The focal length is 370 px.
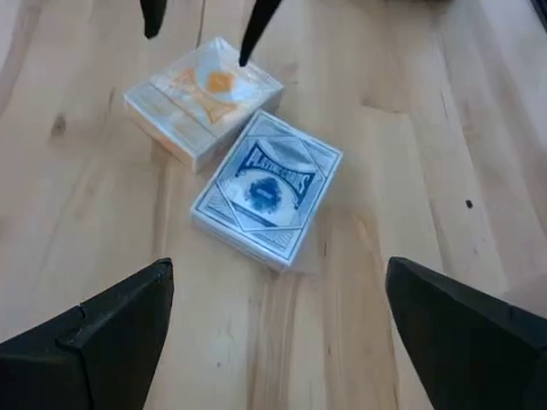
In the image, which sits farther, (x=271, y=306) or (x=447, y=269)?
(x=447, y=269)

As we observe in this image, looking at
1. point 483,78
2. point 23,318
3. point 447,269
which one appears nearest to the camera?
point 23,318

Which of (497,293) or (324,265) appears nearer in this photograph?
(324,265)

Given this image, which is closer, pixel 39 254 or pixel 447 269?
pixel 39 254

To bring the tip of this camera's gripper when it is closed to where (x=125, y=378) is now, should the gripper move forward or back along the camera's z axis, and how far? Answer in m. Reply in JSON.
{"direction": "back", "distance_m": 0.037}

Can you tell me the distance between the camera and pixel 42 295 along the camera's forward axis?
7.30 inches

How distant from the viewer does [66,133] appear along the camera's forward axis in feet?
0.753

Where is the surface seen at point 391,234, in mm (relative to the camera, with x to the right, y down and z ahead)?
(79, 20, 254)

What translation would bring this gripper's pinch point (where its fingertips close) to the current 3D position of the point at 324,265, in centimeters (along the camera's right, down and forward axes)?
(2.8, 1.8, 12.2)

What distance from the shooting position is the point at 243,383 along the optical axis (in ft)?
0.629

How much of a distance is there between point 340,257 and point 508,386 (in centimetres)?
17.1

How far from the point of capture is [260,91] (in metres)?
0.259

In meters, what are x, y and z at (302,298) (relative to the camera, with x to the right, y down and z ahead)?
(0.017, 0.056, 0.219)

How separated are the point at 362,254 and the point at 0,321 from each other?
0.208 metres

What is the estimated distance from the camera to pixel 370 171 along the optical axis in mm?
274

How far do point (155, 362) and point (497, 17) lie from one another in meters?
0.479

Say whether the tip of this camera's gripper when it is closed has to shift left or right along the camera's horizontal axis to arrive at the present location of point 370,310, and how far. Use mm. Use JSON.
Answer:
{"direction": "right", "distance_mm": 56}

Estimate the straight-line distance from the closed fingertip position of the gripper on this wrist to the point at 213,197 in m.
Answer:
0.114

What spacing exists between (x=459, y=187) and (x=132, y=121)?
0.244m

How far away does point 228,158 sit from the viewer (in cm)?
22.9

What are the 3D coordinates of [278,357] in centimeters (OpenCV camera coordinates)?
(0.2, 8.3, 20.2)

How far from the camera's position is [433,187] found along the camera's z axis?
28.1 cm

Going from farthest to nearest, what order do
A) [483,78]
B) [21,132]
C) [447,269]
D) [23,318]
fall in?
[483,78] → [447,269] → [21,132] → [23,318]

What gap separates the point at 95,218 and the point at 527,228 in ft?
0.991

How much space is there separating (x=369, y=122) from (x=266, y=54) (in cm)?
10.1

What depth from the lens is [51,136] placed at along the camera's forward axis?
0.226 meters

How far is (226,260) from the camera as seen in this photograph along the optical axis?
218mm
